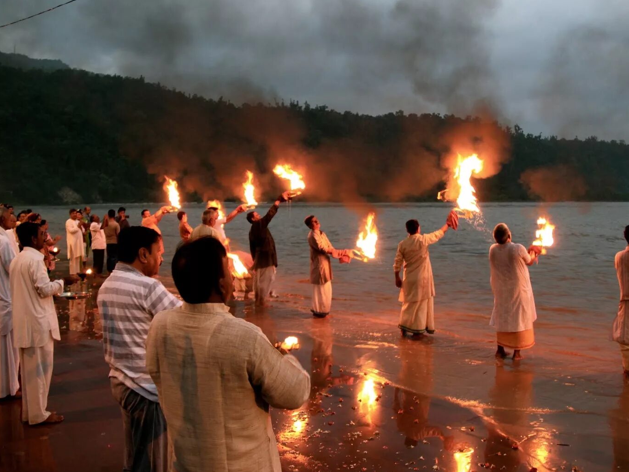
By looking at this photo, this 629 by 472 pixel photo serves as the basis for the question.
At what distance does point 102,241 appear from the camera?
17856 millimetres

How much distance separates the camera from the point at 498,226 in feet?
27.9

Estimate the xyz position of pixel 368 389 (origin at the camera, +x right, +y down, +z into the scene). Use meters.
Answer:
(0.64, 1.82, 6.93)

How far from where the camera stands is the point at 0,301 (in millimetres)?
6292

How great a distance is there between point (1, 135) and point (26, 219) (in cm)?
5248

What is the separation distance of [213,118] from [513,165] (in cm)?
1524

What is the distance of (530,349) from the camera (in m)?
9.70

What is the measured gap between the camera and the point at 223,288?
242 centimetres

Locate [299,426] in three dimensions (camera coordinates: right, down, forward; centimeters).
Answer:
(-15, 185, 568)

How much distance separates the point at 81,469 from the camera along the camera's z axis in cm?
473

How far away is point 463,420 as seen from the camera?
19.6 ft

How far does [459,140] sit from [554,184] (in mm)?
10456

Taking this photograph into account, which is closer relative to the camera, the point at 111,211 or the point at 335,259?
the point at 111,211

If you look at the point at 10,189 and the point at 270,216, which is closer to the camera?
the point at 270,216

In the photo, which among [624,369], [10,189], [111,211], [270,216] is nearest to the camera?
[624,369]

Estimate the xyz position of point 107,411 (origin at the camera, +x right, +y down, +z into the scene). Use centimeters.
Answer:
(-211, 179, 603)

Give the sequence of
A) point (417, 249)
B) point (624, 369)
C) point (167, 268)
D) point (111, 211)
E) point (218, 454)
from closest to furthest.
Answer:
point (218, 454) → point (624, 369) → point (417, 249) → point (111, 211) → point (167, 268)

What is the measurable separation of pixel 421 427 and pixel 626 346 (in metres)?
3.59

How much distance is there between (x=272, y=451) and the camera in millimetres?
2467

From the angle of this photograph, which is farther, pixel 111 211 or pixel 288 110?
pixel 288 110

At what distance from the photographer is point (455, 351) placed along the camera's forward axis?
360 inches

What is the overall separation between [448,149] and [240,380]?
2091 centimetres

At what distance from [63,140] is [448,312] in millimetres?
46036
